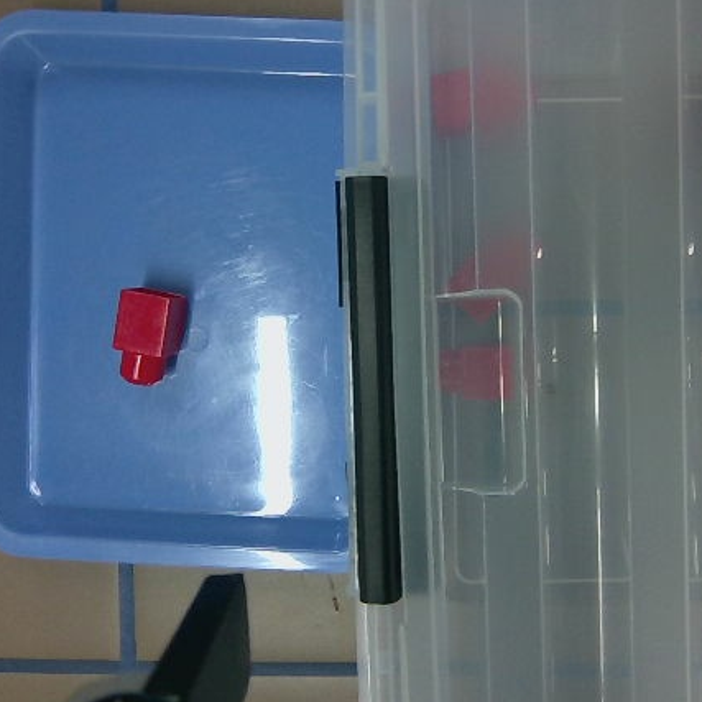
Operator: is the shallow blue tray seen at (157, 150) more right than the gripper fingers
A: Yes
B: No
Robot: B: No
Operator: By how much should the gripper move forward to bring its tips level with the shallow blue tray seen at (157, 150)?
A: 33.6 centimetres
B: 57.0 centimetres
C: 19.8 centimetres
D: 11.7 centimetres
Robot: A: 33.6 centimetres
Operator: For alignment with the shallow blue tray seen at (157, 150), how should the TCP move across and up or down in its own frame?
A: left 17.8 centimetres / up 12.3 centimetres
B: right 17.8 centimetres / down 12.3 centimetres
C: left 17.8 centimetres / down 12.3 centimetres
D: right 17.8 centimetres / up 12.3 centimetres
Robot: A: left 17.8 centimetres / up 12.3 centimetres
